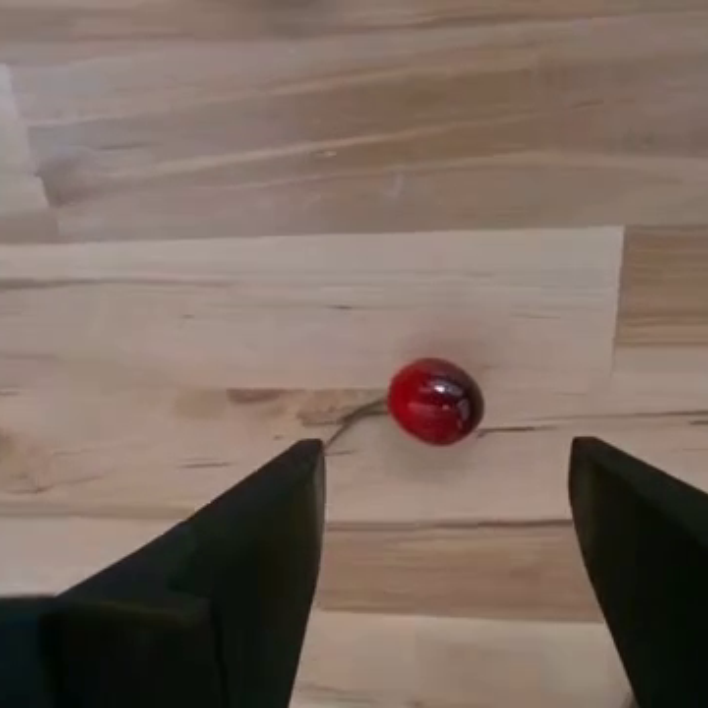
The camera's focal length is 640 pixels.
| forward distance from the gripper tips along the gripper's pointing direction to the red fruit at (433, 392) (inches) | 1.9 |
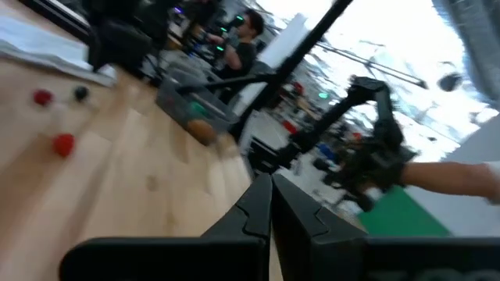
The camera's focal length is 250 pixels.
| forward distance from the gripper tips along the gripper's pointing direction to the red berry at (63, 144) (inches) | 7.2 |
